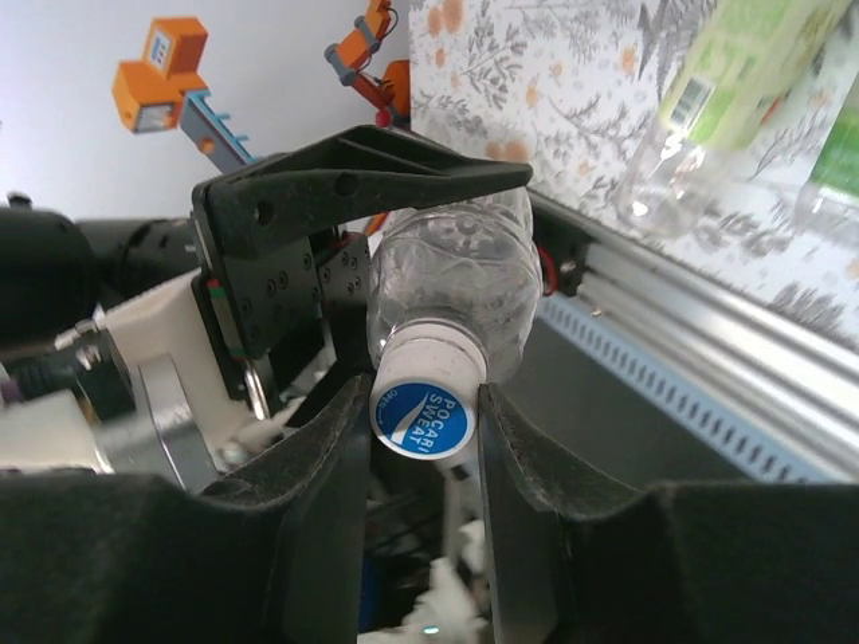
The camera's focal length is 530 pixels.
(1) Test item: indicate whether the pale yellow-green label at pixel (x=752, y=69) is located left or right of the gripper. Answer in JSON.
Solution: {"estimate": "right"}
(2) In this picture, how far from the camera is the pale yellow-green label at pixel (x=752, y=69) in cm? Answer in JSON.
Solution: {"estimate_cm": 27.2}
